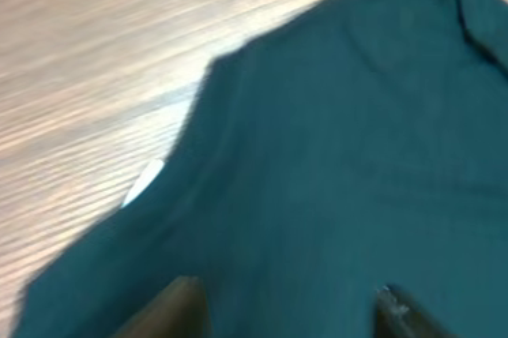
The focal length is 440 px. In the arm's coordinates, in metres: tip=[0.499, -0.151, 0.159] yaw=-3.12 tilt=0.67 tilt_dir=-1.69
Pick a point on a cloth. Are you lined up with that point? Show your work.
Cloth: at (433, 154)
Spot straight below the gripper: (258, 262)
Error right in the picture: about 0.107 m
Error up in the picture: about 0.065 m
Picture right, in the arm's axes = (cos(yaw), sin(yaw)) = (cos(-3.12), sin(-3.12)) = (-1.000, -0.022)
Picture up, in the arm's axes = (-sin(yaw), cos(yaw)) = (0.022, -1.000)
Move = error right * picture right + error up * picture up = 0.107 * (-1.000, -0.022) + 0.065 * (0.022, -1.000) = (-0.106, -0.067) m
Target = tip + move = (0.499, -0.151) + (-0.106, -0.067) = (0.393, -0.218) m
Distance to move = sqrt((-0.106)^2 + (-0.067)^2) = 0.125 m
Lined up (within 0.02 m)? 0.125 >= 0.02, so no
